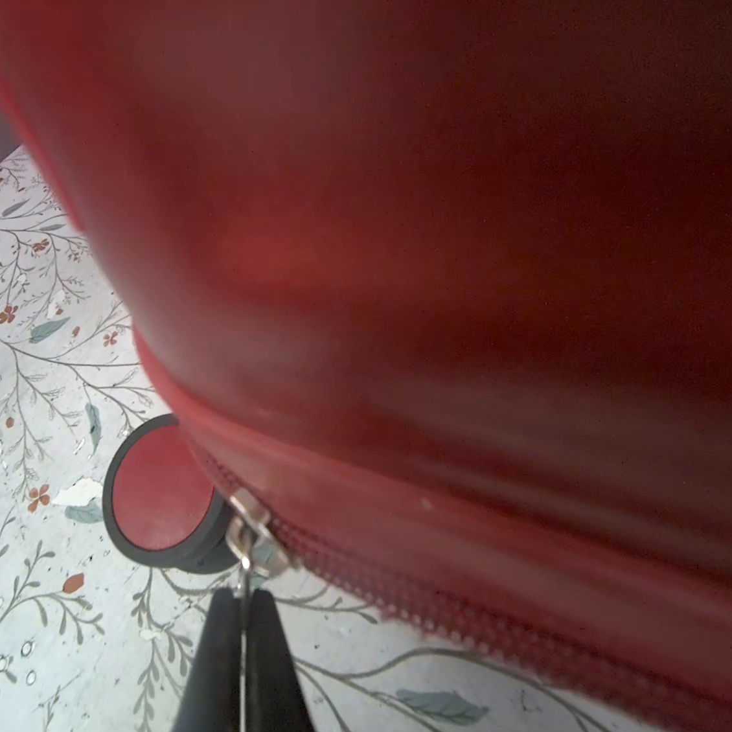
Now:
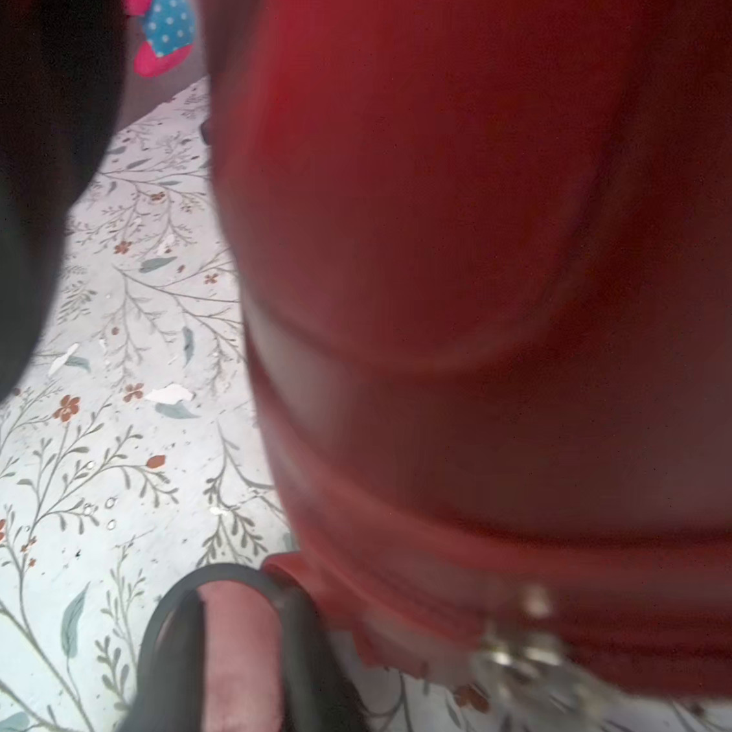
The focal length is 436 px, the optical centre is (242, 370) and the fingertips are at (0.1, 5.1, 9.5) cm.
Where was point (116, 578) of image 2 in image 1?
out of view
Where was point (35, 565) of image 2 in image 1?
out of view
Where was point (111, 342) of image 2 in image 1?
[6, 437]
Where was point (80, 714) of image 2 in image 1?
out of view
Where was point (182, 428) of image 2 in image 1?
[98, 534]
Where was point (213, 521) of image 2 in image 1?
[146, 648]
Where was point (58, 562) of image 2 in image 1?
out of view
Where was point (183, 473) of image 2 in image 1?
[105, 592]
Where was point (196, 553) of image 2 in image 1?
[132, 695]
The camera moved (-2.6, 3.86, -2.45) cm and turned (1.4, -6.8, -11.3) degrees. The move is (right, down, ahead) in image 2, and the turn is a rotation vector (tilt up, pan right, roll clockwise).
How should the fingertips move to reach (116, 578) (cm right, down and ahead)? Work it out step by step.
Same point in image 1: out of view, so can't triangulate
Depth by eye: about 20.7 cm
Right of the camera: about -6.0 cm
Down from the camera: about 9.2 cm
From the fingertips = (right, down, depth) - fingertips = (-6.0, 9.2, 20.7) - (0.1, 5.1, 9.5) = (-6.1, 4.1, 11.2) cm
Between the fingers? no
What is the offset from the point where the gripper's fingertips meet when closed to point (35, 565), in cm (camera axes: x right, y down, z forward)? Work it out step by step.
Same point in image 1: out of view, so can't triangulate
Depth by eye: about 22.3 cm
Right of the camera: about -10.6 cm
Down from the camera: about 9.3 cm
From the fingertips = (right, down, depth) - fingertips = (-10.6, 9.3, 22.3) - (0.1, 5.1, 9.5) = (-10.7, 4.2, 12.8) cm
Between the fingers? no
